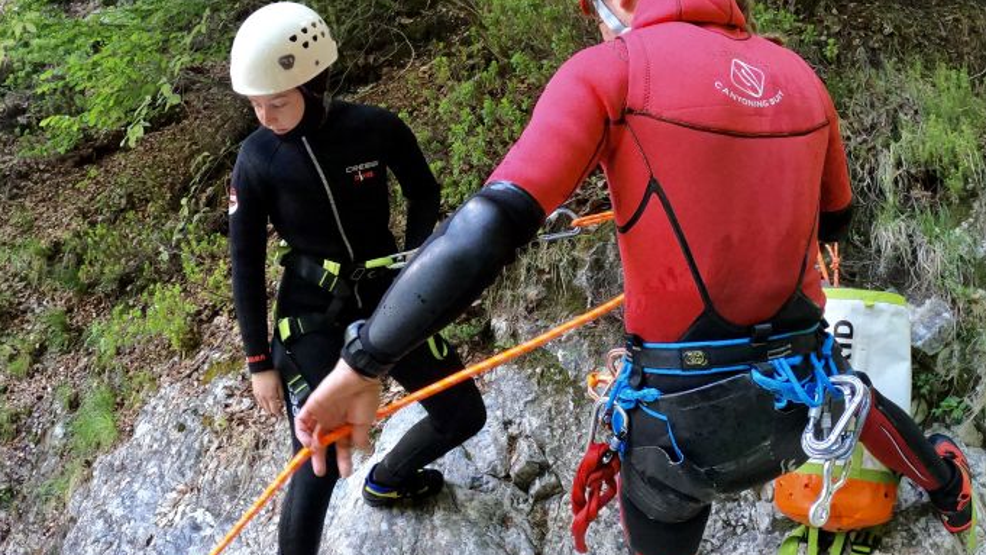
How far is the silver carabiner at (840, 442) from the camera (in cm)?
208.6
